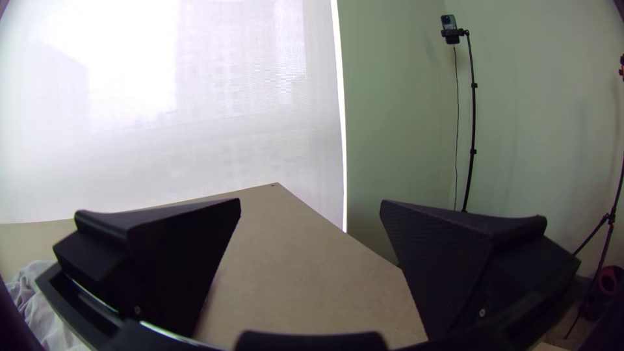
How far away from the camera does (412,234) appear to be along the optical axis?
0.252 feet

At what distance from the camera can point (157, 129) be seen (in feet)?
1.531

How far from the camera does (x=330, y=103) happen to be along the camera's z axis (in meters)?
0.710

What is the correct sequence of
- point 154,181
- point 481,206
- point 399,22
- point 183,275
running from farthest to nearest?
point 481,206
point 399,22
point 154,181
point 183,275

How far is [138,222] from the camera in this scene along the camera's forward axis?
4.4 cm

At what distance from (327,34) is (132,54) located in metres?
0.592

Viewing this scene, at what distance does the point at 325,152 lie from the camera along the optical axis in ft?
2.384

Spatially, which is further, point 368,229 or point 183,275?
point 368,229

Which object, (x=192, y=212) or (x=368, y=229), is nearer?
(x=192, y=212)

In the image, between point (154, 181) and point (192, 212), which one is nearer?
point (192, 212)

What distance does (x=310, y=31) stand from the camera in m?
0.636

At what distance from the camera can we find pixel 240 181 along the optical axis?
1.963ft

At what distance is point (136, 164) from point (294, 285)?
49.0 cm

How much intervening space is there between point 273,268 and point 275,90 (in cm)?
48.1

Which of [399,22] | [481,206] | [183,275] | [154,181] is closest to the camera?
[183,275]

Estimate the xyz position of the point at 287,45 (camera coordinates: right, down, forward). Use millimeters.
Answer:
(-68, -302, 609)

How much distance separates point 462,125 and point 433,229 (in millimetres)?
1272

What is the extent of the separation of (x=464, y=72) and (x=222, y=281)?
4.407 feet

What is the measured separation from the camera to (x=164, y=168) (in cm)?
48.4

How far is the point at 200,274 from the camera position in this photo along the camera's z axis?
2.56 inches

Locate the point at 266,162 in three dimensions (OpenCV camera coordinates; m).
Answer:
(-0.128, 0.040, 0.631)

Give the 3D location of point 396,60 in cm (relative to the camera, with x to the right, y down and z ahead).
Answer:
(35.2, -35.8, 81.8)

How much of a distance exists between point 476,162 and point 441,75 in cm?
51.8
